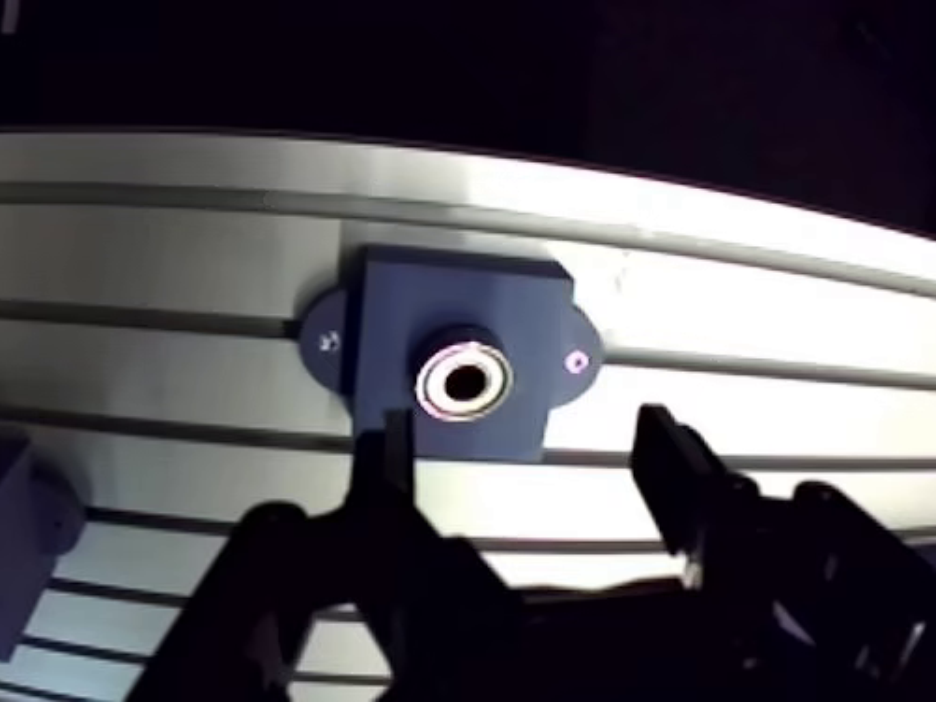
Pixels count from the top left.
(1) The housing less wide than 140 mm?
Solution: Yes
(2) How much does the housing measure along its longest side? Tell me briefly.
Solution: Lengthwise, the housing comes in at around 119 mm.
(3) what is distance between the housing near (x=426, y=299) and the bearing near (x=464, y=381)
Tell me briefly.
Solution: The housing and the bearing are 34 mm apart.
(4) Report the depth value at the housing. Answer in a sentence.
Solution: The housing has a depth from the camera of 251 mm.
